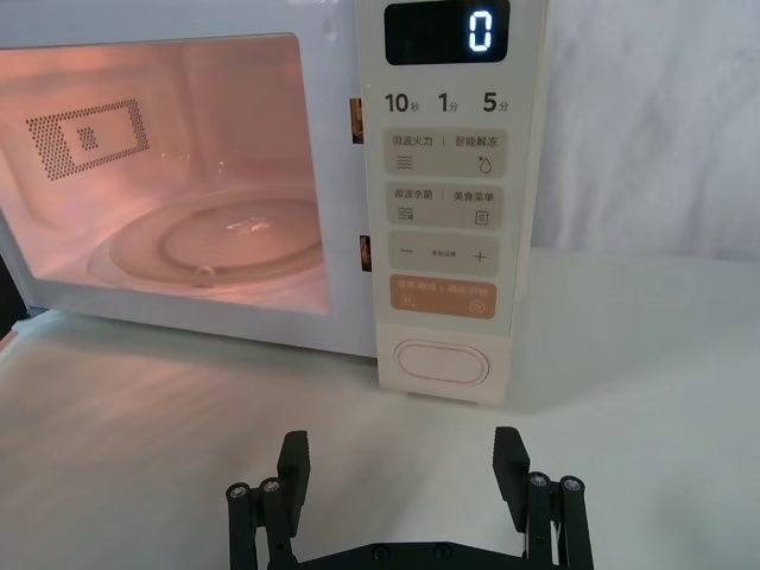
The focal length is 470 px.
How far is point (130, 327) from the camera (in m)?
0.406
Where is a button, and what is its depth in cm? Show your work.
Position in the image: (423, 359)
Edges: (395, 356), (488, 368)
Apparent size = √((488 − 395)² + (368 − 356)²) = 94 px
Actual size ≈ 5.6 cm
Depth = focal length × actual size ÷ apparent size = 470 × 5.6 ÷ 94 = 28.0 cm
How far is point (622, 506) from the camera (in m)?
0.240
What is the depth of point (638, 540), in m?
0.224
